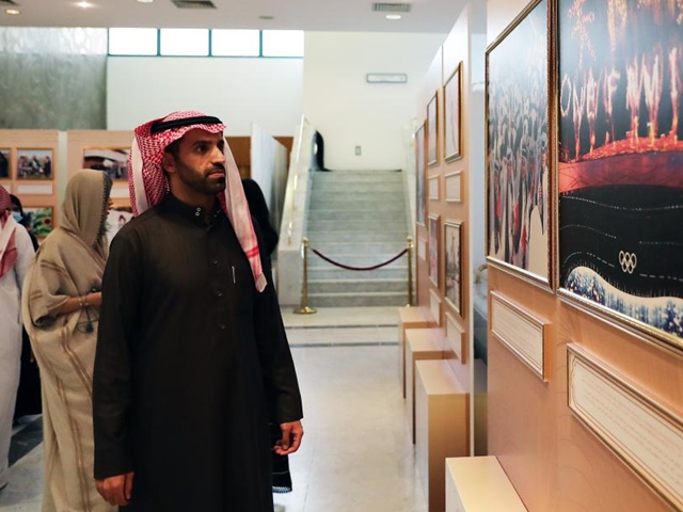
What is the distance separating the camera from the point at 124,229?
81.3 inches

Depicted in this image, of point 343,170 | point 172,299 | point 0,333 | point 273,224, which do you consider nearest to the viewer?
point 172,299

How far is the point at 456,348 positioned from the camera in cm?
395

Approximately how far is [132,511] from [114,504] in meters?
0.09

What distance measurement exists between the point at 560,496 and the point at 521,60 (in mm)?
1515

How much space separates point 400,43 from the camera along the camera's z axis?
17937 mm

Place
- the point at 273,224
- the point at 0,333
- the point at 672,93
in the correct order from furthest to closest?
1. the point at 273,224
2. the point at 0,333
3. the point at 672,93

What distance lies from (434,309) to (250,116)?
15396 millimetres

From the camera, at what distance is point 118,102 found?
1935 centimetres

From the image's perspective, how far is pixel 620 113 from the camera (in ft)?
4.95

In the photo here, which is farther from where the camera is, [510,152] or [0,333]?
[0,333]

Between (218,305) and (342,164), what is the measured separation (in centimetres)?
1662

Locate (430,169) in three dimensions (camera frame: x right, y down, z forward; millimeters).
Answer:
(675, -658, 4994)

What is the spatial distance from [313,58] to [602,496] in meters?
17.5

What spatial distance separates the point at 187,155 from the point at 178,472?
3.25 feet

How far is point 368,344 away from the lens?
832cm

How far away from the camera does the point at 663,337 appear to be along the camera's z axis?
1.31 metres

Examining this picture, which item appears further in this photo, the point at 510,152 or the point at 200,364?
the point at 510,152

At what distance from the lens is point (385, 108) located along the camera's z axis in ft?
59.7

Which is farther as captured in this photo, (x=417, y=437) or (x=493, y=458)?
(x=417, y=437)

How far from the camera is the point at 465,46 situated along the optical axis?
3.41 m

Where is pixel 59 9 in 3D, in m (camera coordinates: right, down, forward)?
(-3.45, -3.02, 8.17)

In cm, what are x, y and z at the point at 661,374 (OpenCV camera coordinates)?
(67, 25, 137)
